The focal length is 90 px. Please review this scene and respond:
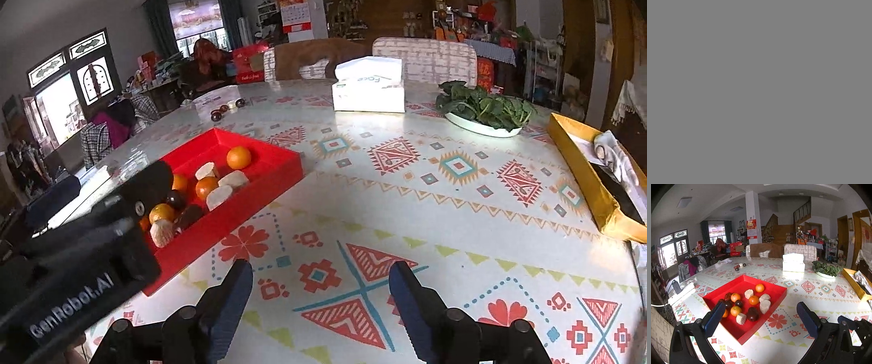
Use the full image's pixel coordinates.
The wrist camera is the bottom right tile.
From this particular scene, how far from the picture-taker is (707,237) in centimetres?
423.8

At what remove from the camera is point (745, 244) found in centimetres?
281.6

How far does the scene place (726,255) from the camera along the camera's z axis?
10.885 ft

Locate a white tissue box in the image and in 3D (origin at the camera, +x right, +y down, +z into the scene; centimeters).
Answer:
[793,264], at (18.8, -7.5, 46.7)

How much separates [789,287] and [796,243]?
2493 millimetres

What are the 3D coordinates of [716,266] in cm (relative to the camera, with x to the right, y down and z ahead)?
(-42.6, -10.5, 73.4)

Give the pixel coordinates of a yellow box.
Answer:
[855, 283]

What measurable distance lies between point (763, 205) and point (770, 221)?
1547 millimetres

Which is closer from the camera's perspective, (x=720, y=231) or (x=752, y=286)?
(x=752, y=286)

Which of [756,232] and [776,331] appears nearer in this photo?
[776,331]

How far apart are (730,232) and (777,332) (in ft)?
23.794

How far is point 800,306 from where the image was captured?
0.093 meters

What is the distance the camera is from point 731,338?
0.165m

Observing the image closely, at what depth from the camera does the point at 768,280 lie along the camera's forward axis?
422mm

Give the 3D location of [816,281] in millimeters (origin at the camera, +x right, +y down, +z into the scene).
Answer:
(287, 19, 370)

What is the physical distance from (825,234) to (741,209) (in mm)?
5256

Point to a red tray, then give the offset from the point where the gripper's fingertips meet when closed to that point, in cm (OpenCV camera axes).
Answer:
[775,289], offset (5.5, 1.1, 19.1)

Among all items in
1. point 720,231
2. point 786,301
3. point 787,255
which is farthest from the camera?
point 720,231

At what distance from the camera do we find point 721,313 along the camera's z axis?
0.087 meters

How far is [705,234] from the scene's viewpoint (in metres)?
4.076
